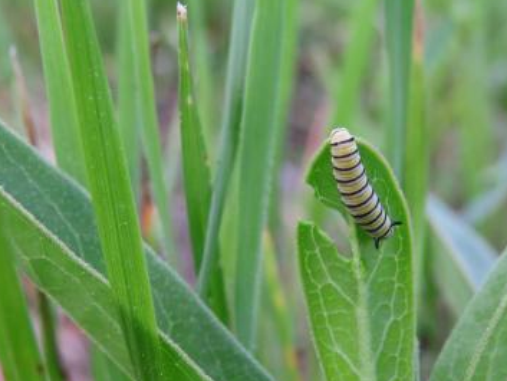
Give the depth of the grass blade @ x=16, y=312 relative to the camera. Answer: 10 in
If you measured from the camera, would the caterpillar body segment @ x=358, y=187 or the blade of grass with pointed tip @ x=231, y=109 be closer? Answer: the caterpillar body segment
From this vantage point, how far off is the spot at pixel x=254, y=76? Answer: 12 in
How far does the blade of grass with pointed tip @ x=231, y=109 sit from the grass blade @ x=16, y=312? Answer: 3 in
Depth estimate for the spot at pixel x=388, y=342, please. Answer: 11 in
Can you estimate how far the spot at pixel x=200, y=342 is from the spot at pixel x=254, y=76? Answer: 2 in
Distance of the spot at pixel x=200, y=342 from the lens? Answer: 11 in
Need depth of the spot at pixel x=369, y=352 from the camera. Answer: 11 in
